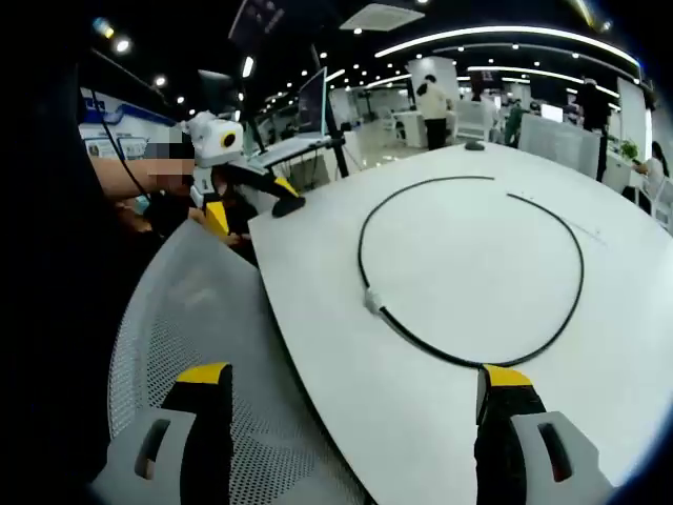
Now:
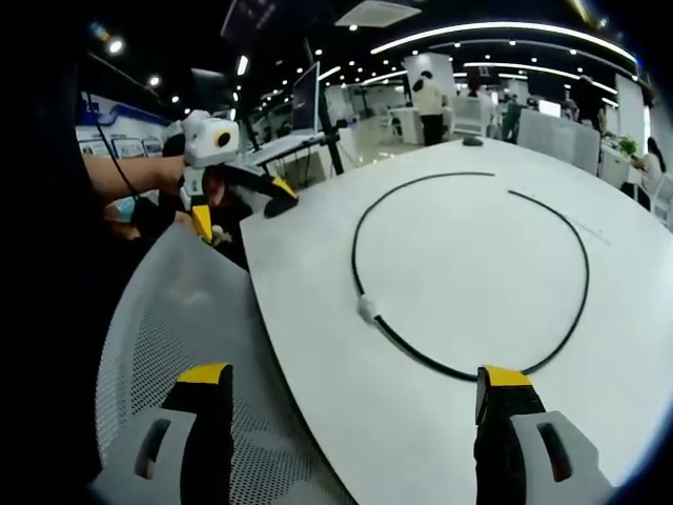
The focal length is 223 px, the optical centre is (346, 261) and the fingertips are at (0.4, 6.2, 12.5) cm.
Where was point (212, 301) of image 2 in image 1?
[223, 297]
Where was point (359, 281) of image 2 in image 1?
[365, 276]
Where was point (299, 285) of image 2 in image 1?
[307, 281]
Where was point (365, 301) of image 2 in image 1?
[370, 294]
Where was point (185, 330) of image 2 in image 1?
[197, 325]
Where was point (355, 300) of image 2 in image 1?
[362, 293]
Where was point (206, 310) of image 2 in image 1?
[217, 306]
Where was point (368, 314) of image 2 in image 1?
[373, 306]
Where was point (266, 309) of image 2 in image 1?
[276, 305]
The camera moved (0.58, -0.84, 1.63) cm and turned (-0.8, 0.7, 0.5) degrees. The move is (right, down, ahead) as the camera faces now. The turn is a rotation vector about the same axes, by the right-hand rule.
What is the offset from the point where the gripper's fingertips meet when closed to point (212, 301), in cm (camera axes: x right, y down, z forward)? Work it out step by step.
Same point in image 1: (223, 297)
Lens distortion: too large to triangulate
Depth by eye ≈ 26.5 cm
Right of the camera ≈ -18.4 cm
Down from the camera ≈ 5.4 cm
Offset = (right, down, depth) - fingertips = (-18.4, 5.4, 26.5) - (0.4, 6.2, 12.5) = (-18.8, -0.8, 14.0) cm
If I closed now, would that point be between the fingertips? no
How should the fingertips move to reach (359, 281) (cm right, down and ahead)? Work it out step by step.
Same point in image 1: (365, 276)
Lens distortion: small
Corrected for the turn = (365, 276) rotated by (0.8, -0.7, -0.5) degrees = (362, 273)
Disparity in y = 273 - 281 = -8 px, too small to triangulate
Depth by eye ≈ 28.9 cm
Right of the camera = (x - centre x) × depth / focal length = (359 - 346) × 28.9 / 223 = 1.7 cm
Down from the camera = (y - centre y) × depth / focal length = (281 - 261) × 28.9 / 223 = 2.6 cm
Offset = (right, down, depth) - fingertips = (1.7, 2.6, 28.9) - (0.4, 6.2, 12.5) = (1.3, -3.6, 16.4) cm
If I closed now, would that point be between the fingertips? no
